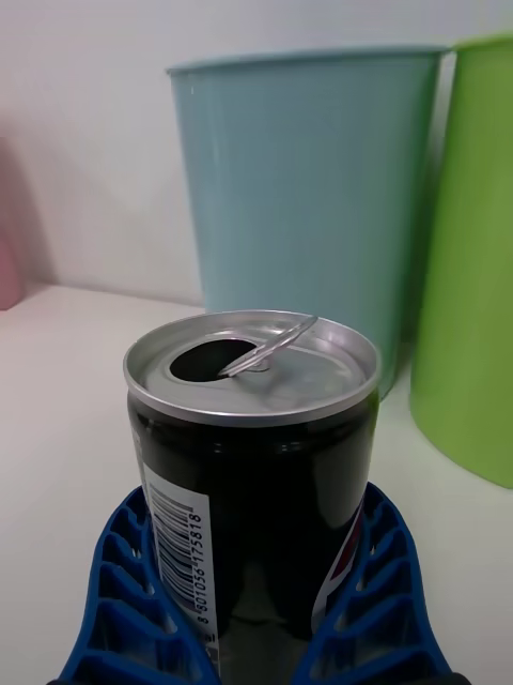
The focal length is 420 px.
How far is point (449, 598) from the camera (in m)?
0.191
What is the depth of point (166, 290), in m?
0.487
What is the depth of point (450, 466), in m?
0.257
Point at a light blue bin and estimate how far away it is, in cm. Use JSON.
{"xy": [320, 184], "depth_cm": 21.1}
